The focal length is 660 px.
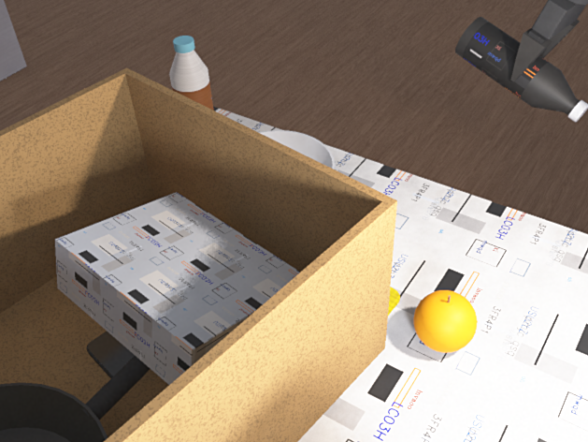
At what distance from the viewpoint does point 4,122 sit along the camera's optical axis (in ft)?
8.070

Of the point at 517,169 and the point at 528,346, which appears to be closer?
the point at 528,346

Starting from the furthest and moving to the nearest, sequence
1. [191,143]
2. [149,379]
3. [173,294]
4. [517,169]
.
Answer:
[517,169] > [191,143] > [149,379] > [173,294]

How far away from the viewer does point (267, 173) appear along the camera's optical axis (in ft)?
2.305

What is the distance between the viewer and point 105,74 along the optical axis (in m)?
2.695

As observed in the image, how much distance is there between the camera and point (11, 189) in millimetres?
744

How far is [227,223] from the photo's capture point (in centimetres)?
82.3

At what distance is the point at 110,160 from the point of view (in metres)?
0.837

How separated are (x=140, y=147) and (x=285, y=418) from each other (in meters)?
0.422

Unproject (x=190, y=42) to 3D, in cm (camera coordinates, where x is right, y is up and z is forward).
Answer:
(-15.1, 25.9, 95.8)

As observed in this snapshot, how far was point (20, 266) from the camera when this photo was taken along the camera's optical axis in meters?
0.799

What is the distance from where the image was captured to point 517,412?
2.241 feet

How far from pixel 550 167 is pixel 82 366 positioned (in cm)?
177.7

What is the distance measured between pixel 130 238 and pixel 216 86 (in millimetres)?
1994

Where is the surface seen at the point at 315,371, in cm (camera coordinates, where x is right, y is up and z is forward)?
(2.0, -14.2, 62.5)

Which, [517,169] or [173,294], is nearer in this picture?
[173,294]

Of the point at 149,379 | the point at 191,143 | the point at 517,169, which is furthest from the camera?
the point at 517,169

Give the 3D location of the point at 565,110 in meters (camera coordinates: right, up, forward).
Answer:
(0.397, 0.162, 0.964)

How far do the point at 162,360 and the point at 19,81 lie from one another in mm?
2421

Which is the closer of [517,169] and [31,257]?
[31,257]

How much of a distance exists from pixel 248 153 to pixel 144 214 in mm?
131

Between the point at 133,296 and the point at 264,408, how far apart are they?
156 mm

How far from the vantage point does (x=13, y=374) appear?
74.0 centimetres
